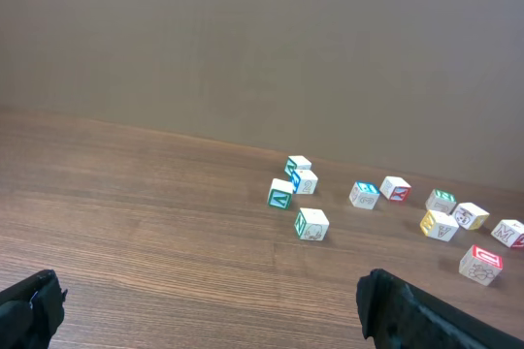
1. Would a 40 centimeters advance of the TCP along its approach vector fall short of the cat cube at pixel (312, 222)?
no
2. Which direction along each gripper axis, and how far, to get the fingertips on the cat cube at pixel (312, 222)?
11.8 centimeters right, then 14.8 centimeters down, then 24.9 centimeters forward
